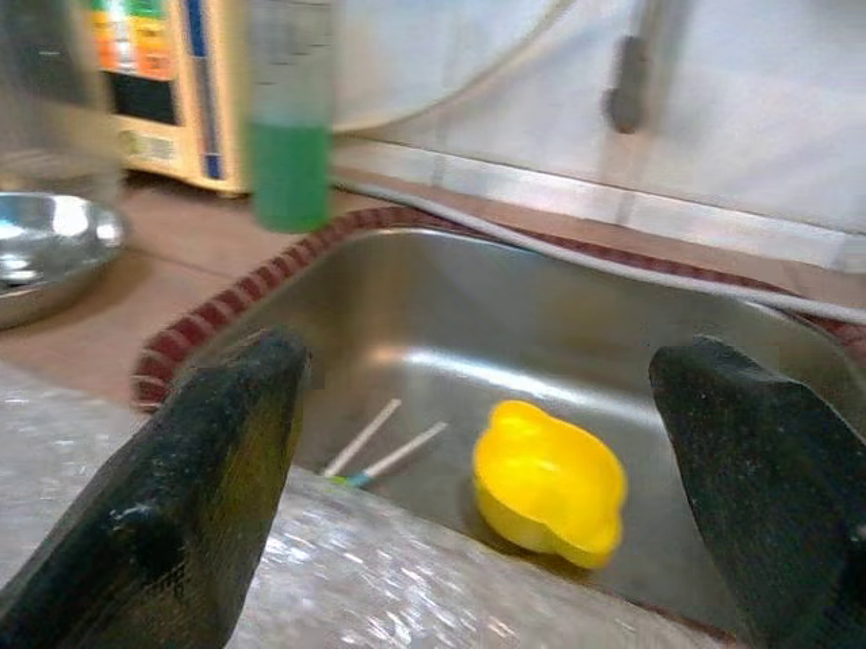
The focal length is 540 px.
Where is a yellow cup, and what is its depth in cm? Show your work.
Pixel: (550, 480)
Endpoints: (474, 449), (623, 524)
Apparent size = √((623 - 474)² + (524 - 449)²) = 167 px
Actual size ≈ 11.1 cm
Distance from the camera = focal length · actual size / apparent size = 540 · 11.1 / 167 = 35.9 cm
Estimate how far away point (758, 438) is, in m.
0.071
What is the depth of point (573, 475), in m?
0.393
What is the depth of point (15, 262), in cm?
33.8
